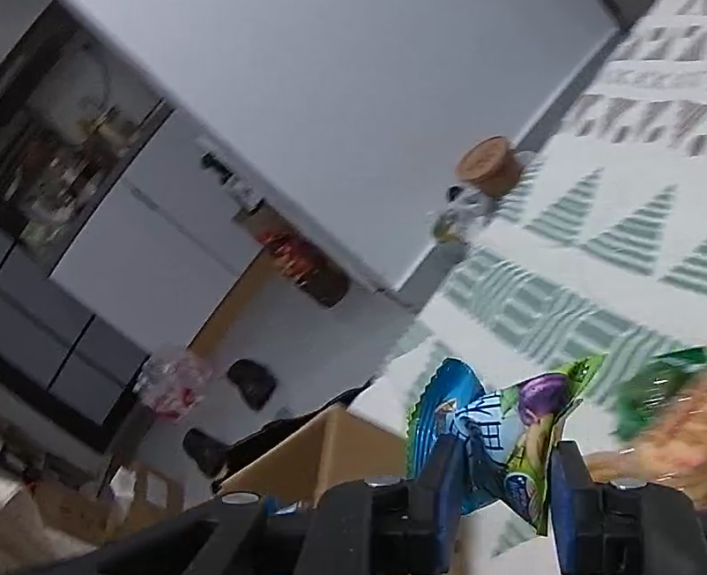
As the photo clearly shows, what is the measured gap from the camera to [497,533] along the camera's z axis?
1.117ft

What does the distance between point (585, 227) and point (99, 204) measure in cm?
237.7

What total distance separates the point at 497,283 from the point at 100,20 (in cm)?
114.4

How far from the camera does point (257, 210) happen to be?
1.83 metres

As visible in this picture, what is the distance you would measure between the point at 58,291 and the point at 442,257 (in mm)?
2199

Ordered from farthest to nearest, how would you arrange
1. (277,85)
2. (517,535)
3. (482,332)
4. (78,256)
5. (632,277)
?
(78,256), (277,85), (482,332), (632,277), (517,535)

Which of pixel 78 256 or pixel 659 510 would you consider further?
pixel 78 256

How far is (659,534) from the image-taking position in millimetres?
74

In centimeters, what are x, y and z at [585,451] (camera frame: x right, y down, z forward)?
(12.3, 9.0, 33.2)

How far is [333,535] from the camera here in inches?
3.15

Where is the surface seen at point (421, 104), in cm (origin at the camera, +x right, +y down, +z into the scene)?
(14.8, -42.4, 148.5)

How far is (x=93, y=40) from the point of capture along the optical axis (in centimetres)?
278.3

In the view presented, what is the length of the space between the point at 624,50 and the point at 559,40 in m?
1.09

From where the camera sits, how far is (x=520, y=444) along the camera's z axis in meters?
0.13

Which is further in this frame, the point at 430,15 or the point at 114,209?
the point at 114,209

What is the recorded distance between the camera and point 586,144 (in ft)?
1.69

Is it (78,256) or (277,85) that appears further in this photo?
(78,256)

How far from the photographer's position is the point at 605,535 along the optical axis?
8.6cm

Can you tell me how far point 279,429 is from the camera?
4.148ft

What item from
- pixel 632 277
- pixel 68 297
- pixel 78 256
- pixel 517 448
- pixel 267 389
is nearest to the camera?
pixel 517 448

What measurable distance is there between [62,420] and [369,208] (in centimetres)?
238.4

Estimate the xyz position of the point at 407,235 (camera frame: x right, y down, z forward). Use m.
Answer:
(0.127, -0.122, 1.557)
